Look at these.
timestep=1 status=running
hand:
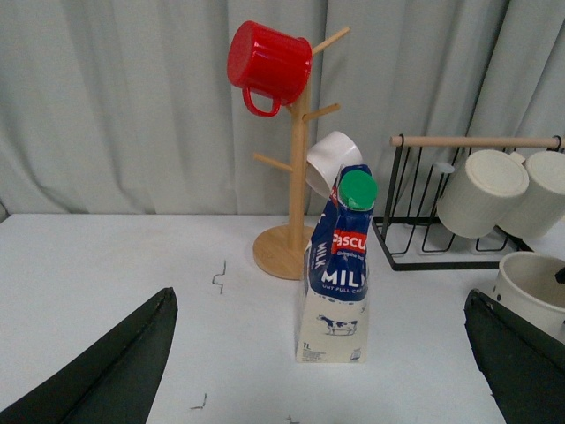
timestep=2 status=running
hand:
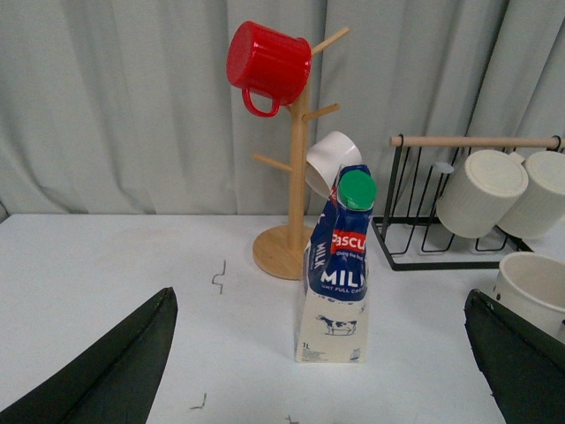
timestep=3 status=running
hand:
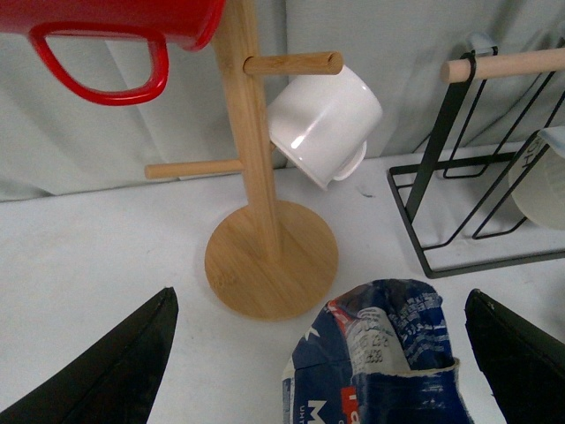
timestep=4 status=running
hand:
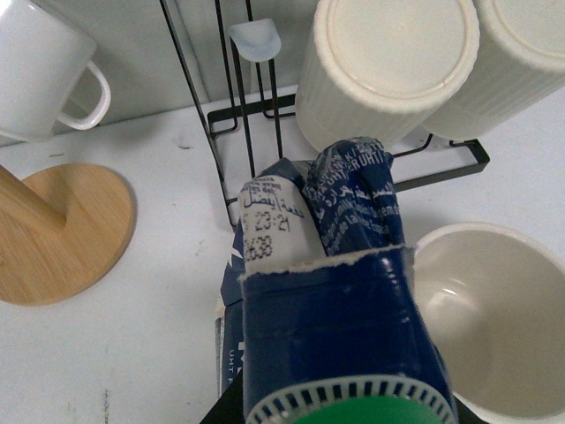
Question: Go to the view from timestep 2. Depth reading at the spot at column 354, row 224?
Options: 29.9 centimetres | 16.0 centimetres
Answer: 29.9 centimetres

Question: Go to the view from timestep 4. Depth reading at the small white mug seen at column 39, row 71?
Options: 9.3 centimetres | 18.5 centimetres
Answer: 18.5 centimetres

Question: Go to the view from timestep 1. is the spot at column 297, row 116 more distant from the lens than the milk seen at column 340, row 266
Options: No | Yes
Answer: Yes

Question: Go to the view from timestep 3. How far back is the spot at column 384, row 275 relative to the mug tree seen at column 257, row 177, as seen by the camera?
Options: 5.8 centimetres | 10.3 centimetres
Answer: 10.3 centimetres

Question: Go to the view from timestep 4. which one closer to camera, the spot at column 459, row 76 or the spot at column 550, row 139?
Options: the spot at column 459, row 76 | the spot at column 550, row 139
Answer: the spot at column 459, row 76

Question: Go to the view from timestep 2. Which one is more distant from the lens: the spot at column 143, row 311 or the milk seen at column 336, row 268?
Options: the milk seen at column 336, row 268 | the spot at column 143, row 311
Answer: the milk seen at column 336, row 268

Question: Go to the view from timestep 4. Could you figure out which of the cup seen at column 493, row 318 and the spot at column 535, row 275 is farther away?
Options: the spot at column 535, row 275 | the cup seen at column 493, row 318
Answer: the cup seen at column 493, row 318

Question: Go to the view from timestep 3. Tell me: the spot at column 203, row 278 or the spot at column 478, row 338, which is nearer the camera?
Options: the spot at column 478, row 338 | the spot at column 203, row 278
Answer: the spot at column 478, row 338

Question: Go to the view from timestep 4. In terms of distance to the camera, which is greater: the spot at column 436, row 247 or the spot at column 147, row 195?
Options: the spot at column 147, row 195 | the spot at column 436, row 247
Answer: the spot at column 147, row 195

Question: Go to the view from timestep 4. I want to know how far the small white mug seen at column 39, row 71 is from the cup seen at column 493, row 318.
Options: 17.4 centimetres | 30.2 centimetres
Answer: 30.2 centimetres

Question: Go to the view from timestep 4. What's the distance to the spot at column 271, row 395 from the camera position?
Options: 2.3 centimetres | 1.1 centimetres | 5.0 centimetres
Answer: 5.0 centimetres

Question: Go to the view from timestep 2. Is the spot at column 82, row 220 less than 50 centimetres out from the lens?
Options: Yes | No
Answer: No

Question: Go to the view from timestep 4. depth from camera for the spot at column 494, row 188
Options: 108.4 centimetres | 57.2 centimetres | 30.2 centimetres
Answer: 30.2 centimetres

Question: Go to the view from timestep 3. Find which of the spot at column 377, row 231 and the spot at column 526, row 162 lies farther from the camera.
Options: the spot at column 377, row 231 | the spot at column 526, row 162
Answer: the spot at column 377, row 231

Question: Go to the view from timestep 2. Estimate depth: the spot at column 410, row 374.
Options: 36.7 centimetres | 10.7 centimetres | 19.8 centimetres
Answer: 36.7 centimetres

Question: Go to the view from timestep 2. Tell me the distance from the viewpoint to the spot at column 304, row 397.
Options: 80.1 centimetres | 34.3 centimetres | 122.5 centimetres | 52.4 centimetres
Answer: 34.3 centimetres

